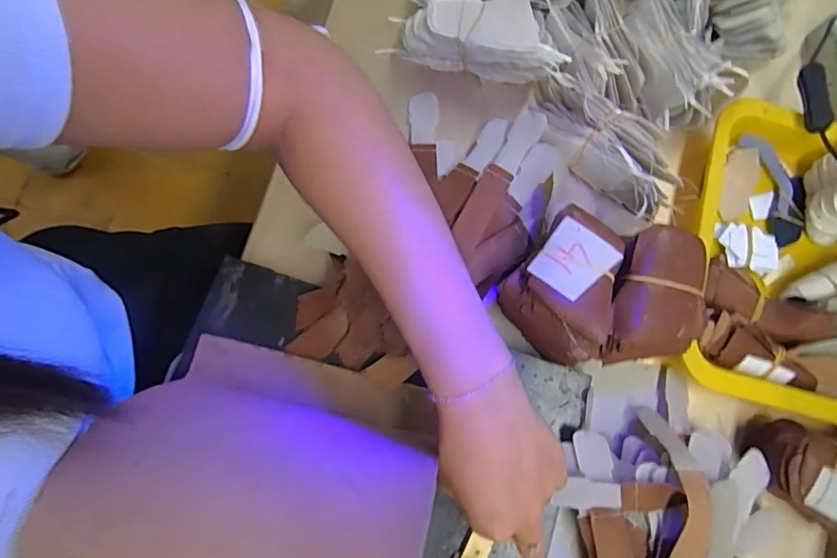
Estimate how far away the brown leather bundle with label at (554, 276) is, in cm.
38.3
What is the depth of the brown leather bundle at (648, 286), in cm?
39.0
